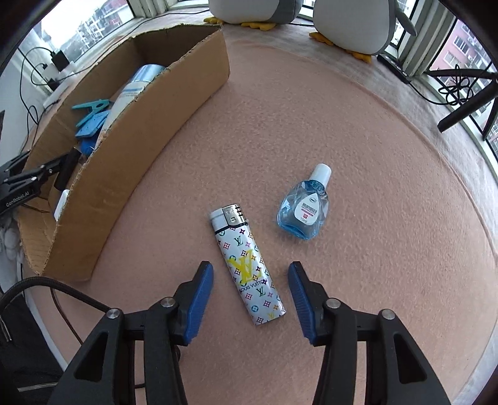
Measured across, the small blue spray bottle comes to 28 millimetres.
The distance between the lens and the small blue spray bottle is 116 millimetres.
